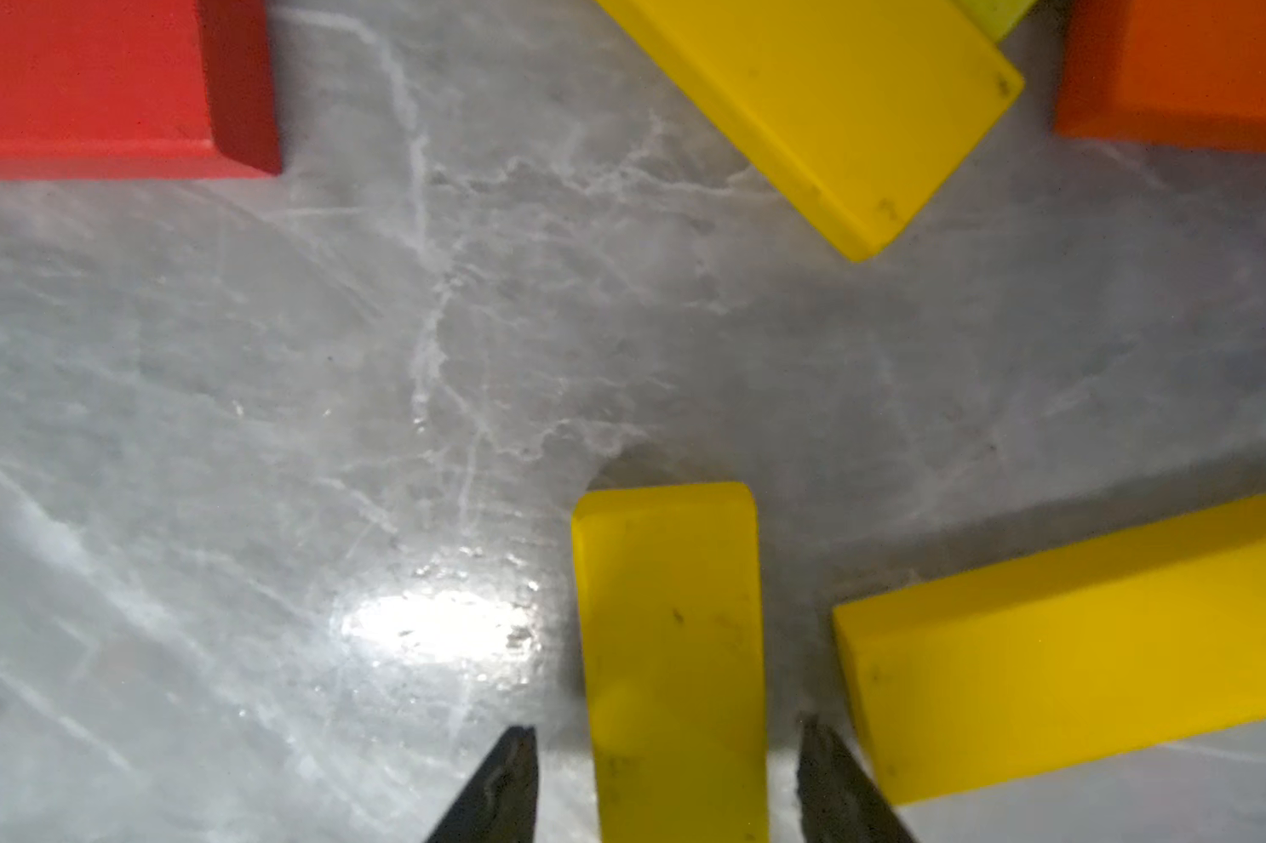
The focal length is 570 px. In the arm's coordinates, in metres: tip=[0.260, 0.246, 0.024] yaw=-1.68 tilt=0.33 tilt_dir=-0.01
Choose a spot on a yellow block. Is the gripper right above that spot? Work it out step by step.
Yellow block: at (670, 642)
Going straight down, the gripper lands at: (646, 754)
Offset right in the picture ≈ 0.004 m
Offset up in the picture ≈ 0.020 m
Picture right, in the arm's axes = (cos(yaw), sin(yaw)) = (cos(-1.68), sin(-1.68)) = (-0.109, -0.994)
Picture up, in the arm's axes = (-sin(yaw), cos(yaw)) = (0.994, -0.109)
Move = offset right * picture right + offset up * picture up = 0.004 * (-0.109, -0.994) + 0.020 * (0.994, -0.109) = (0.019, -0.006) m
Target = tip + move = (0.260, 0.246) + (0.019, -0.006) = (0.279, 0.240) m
Length of the move = sqrt(0.019^2 + (-0.006)^2) = 0.01992 m
Lined up (within 0.02 m)? 0.01992 < 0.02, so yes
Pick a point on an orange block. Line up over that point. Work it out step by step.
Orange block: at (1258, 40)
Going straight down, the gripper lands at: (646, 754)
Offset right in the picture ≈ 0.083 m
Offset up in the picture ≈ 0.104 m
Picture right, in the arm's axes = (cos(yaw), sin(yaw)) = (cos(-1.68), sin(-1.68)) = (-0.109, -0.994)
Picture up, in the arm's axes = (-sin(yaw), cos(yaw)) = (0.994, -0.109)
Move = offset right * picture right + offset up * picture up = 0.083 * (-0.109, -0.994) + 0.104 * (0.994, -0.109) = (0.094, -0.094) m
Target = tip + move = (0.260, 0.246) + (0.094, -0.094) = (0.354, 0.152) m
Length of the move = sqrt(0.094^2 + (-0.094)^2) = 0.133 m
Lined up to begin with (within 0.02 m)? 0.133 >= 0.02, so no
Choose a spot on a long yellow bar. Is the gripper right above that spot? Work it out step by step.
Long yellow bar: at (799, 84)
Going straight down, the gripper lands at: (646, 754)
Offset right in the picture ≈ 0.020 m
Offset up in the picture ≈ 0.098 m
Picture right, in the arm's axes = (cos(yaw), sin(yaw)) = (cos(-1.68), sin(-1.68)) = (-0.109, -0.994)
Picture up, in the arm's axes = (-sin(yaw), cos(yaw)) = (0.994, -0.109)
Move = offset right * picture right + offset up * picture up = 0.020 * (-0.109, -0.994) + 0.098 * (0.994, -0.109) = (0.095, -0.031) m
Target = tip + move = (0.260, 0.246) + (0.095, -0.031) = (0.355, 0.215) m
Length of the move = sqrt(0.095^2 + (-0.031)^2) = 0.100 m
Lined up (within 0.02 m)? 0.100 >= 0.02, so no
